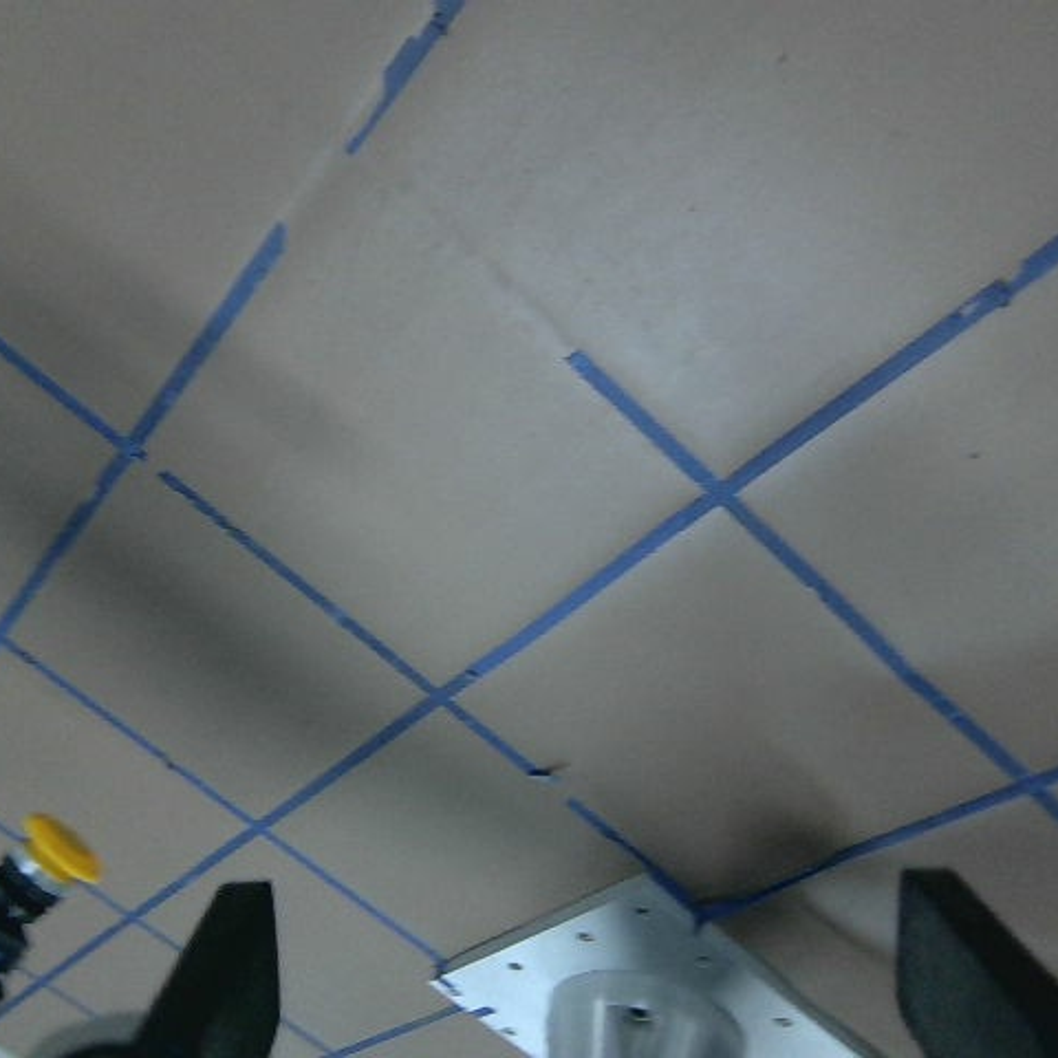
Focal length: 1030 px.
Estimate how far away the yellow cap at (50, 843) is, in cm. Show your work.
True span ≈ 4.7 cm
Edges: (27, 819), (90, 883)
Apparent span = √((90 - 27)² + (883 - 819)²) = 90 px
Depth = focal length × true span / apparent span = 1030 × 4.7 / 90 = 53.8 cm
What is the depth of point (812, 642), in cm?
55.2
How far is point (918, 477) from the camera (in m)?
0.48
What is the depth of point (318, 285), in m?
0.51
